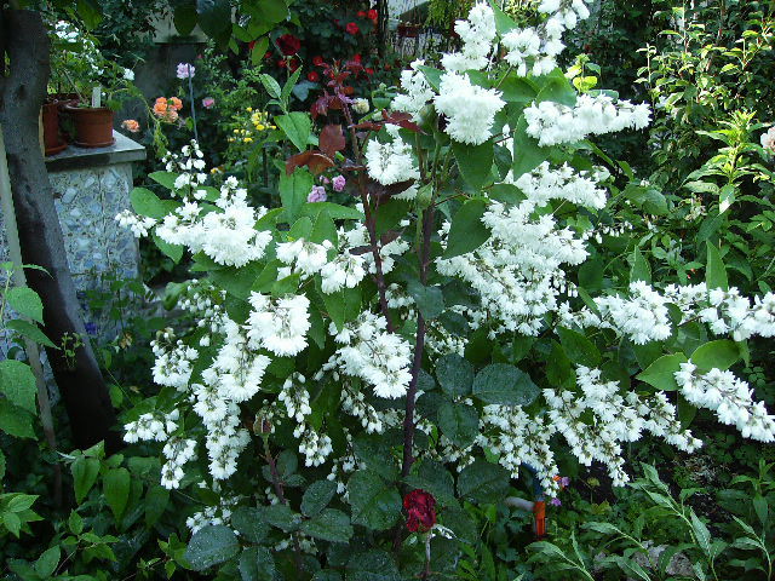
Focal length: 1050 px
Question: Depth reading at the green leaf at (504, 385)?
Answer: Roughly 1.27 meters.

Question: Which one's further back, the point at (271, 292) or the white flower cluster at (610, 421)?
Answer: The white flower cluster at (610, 421).

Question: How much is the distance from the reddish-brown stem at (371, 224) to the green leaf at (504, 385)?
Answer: Roughly 0.25 meters.

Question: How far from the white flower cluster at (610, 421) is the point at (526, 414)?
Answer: Roughly 0.16 meters.

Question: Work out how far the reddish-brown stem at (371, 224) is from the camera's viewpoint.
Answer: Roughly 1.21 meters.

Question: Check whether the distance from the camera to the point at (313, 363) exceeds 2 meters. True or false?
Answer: False.

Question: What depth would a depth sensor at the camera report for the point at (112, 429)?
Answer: Roughly 1.86 meters.

